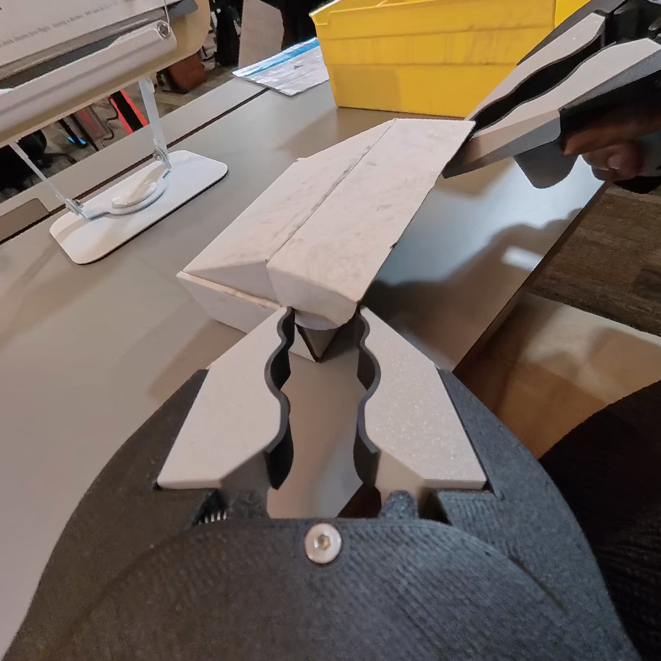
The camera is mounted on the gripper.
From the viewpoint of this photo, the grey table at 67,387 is 24.0 centimetres away.
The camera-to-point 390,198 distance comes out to 15.8 centimetres.
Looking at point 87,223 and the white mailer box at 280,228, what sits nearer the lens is the white mailer box at 280,228.
